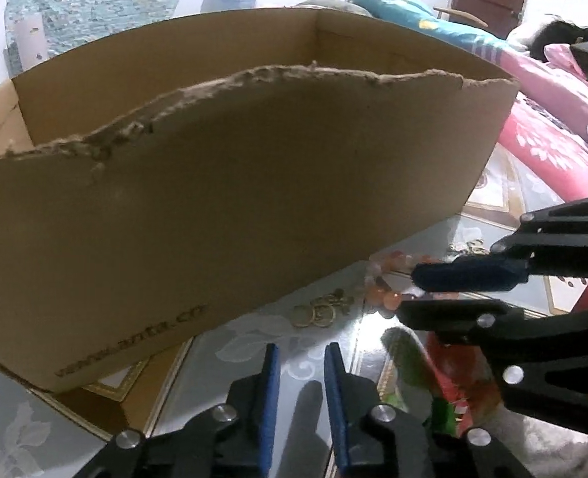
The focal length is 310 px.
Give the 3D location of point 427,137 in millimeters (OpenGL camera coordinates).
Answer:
(58, 46, -124)

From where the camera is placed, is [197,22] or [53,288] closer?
[53,288]

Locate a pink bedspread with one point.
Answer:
(550,141)

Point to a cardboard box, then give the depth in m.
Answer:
(206,222), 0.094 m

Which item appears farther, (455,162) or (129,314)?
(455,162)

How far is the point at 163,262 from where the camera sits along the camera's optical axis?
95 millimetres

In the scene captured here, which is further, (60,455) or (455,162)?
(455,162)

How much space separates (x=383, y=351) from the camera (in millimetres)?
139

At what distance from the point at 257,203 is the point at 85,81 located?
22.2 cm

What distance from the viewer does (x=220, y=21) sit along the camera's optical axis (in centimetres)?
22.3

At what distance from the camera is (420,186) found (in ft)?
0.499

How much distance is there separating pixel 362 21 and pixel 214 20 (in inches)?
5.04

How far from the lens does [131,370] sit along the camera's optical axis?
123 mm

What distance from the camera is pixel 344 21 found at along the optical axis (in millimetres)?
239

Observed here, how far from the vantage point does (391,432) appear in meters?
0.065

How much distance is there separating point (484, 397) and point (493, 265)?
7.8cm

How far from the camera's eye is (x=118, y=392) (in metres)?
0.115

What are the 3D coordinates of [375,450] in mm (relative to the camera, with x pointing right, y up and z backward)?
(21, -52, -62)

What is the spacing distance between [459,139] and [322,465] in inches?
6.60
